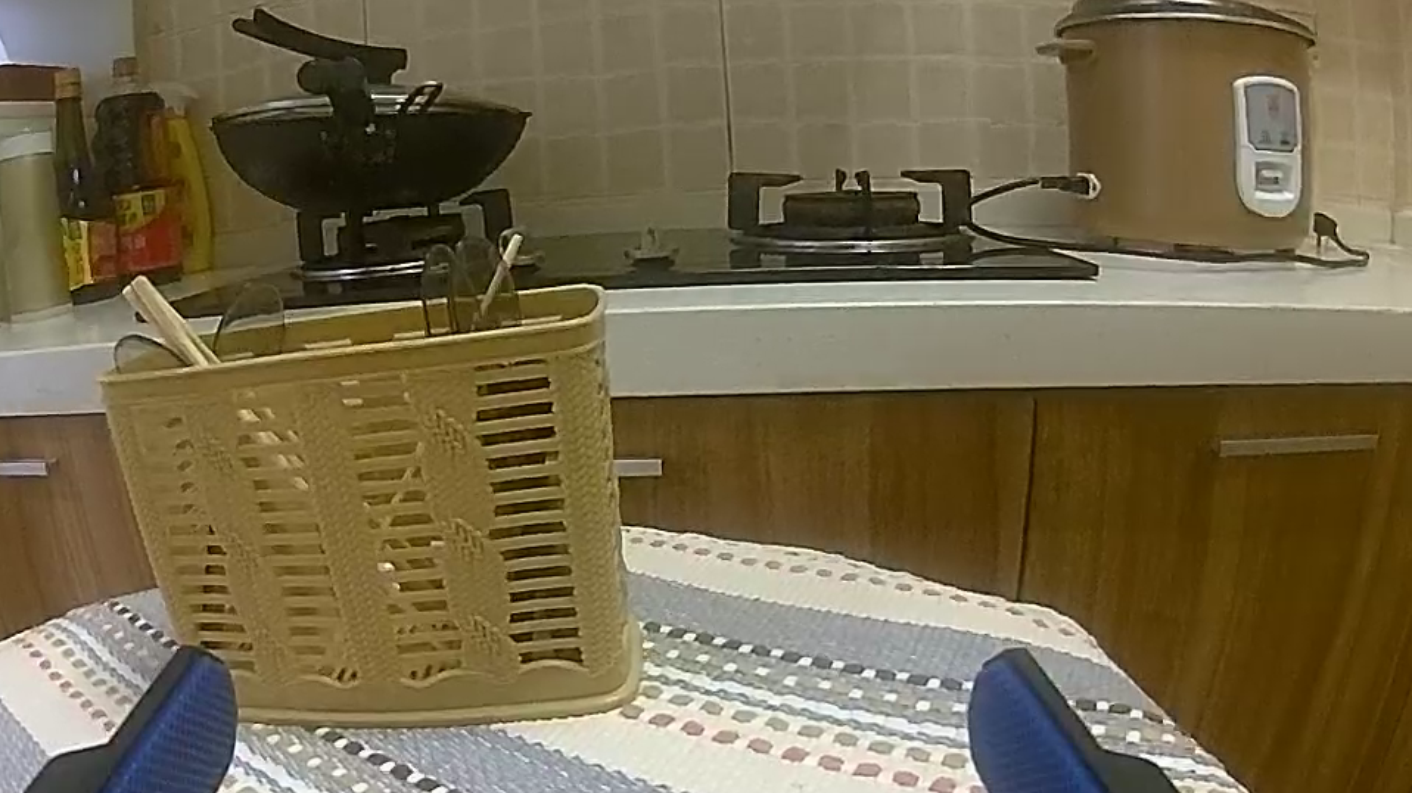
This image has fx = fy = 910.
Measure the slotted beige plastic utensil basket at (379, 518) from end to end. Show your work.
Physical size ≈ 16.4 cm
Edges: (349, 312), (396, 723)
Size in the image = √((396 - 349)² + (723 - 312)²) = 414 px
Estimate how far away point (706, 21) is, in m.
1.015
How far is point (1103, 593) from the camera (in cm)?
54.0
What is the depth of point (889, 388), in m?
0.508
